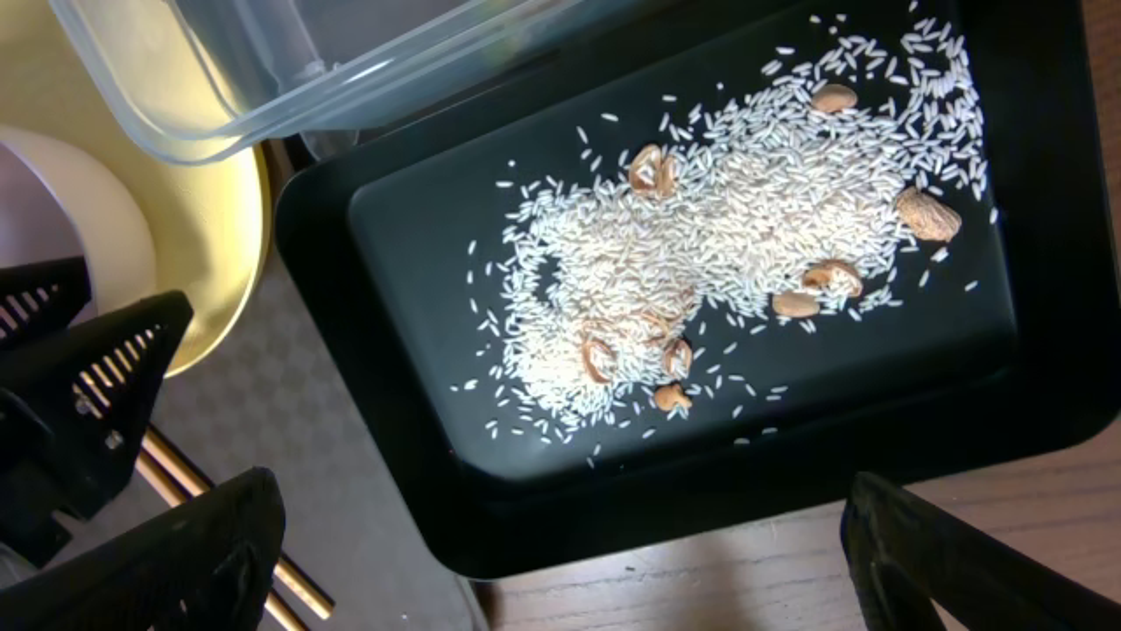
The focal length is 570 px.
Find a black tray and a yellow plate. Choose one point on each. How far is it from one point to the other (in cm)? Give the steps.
Black tray: pixel (964, 384), depth ≈ 23.7 cm
Yellow plate: pixel (204, 202), depth ≈ 25.4 cm
Difference in the image plane ≈ 34.0 cm
Depth difference = 25.4 - 23.7 = 1.7 cm
Distance = sqrt(difference in the image plane^2 + depth difference^2) = sqrt(34.0^2 + 1.7^2) = 34.0 cm
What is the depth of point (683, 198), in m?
0.227
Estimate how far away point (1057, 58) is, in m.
0.177
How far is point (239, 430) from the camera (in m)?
0.289
